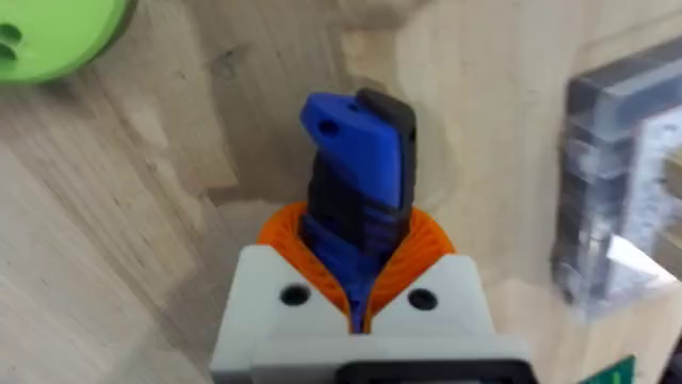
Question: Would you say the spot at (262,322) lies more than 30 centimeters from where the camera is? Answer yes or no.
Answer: no

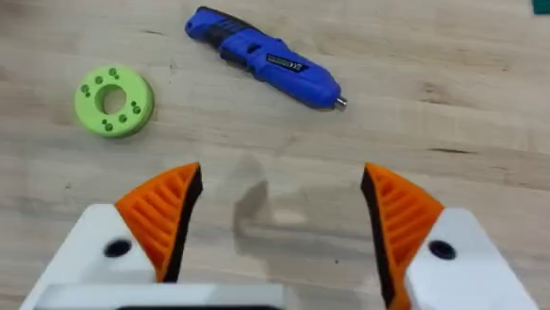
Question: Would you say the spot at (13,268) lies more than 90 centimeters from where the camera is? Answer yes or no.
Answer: no

